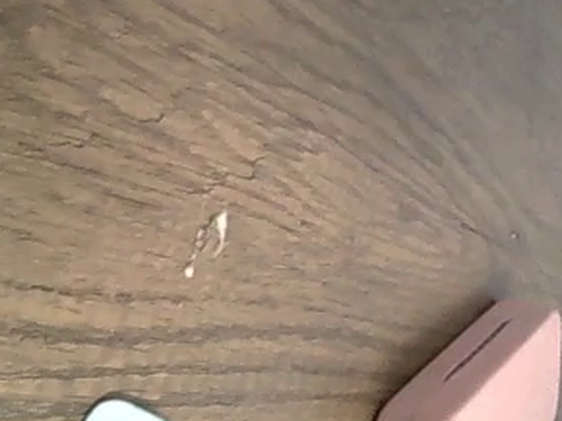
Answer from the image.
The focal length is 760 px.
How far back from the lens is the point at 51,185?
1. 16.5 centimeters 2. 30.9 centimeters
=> 1.
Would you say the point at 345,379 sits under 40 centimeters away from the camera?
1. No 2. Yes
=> 2.
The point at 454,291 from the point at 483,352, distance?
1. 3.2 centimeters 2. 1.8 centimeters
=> 1.
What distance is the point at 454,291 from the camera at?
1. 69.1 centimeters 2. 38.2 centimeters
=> 2.
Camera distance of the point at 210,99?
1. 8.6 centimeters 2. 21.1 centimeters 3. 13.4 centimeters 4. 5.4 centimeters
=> 2.
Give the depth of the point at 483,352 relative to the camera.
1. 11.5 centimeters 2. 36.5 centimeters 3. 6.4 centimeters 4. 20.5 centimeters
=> 2.
